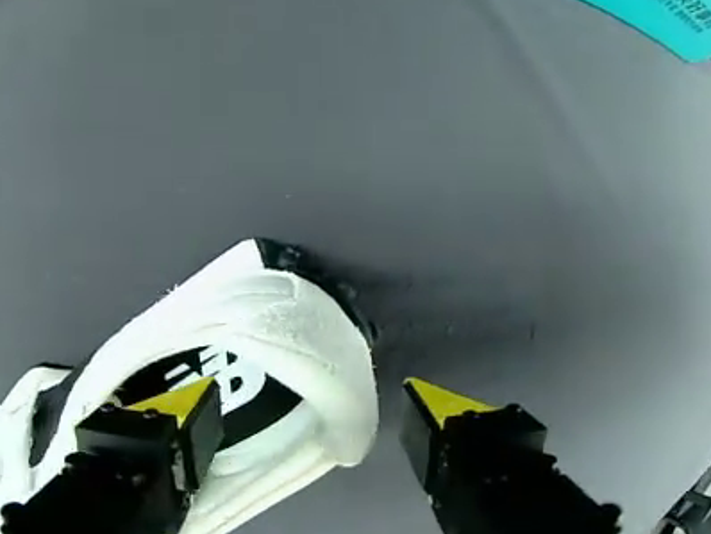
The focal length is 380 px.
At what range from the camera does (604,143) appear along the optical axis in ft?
0.79

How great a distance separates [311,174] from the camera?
18.9 cm

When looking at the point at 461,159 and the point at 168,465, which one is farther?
the point at 461,159

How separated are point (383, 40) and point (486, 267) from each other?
148 millimetres

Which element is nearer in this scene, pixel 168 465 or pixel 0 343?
pixel 168 465

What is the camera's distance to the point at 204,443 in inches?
3.44

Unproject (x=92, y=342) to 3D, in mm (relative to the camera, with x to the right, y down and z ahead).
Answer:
(-143, 44, 167)

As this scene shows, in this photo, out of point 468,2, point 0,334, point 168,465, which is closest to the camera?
point 168,465

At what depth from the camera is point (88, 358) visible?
0.548ft

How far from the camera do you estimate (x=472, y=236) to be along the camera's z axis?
21.4cm

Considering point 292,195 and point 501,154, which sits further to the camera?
point 501,154

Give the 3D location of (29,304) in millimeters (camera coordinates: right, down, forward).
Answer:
(-186, 25, 155)

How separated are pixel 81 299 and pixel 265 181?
0.12 m

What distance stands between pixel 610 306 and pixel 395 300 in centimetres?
19.0

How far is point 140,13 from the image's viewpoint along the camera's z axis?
0.513 ft

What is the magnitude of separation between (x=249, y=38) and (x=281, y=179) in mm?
85

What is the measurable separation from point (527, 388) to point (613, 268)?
4.67 inches

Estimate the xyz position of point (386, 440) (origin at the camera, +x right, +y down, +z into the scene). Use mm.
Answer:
(21, 105, 212)

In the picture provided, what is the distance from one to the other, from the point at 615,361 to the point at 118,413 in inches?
13.45

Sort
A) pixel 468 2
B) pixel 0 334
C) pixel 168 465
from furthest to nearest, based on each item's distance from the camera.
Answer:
1. pixel 468 2
2. pixel 0 334
3. pixel 168 465

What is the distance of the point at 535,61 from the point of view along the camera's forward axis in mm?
220

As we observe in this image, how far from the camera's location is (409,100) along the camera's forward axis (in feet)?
0.65

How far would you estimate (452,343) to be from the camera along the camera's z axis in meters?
0.22
